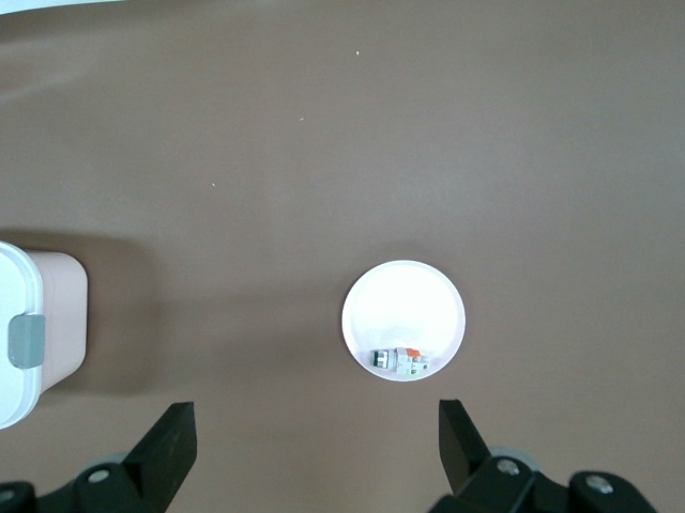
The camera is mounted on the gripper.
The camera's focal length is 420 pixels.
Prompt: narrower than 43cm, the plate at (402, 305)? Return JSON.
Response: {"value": true}

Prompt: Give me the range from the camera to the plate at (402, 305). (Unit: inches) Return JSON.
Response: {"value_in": 25.0}

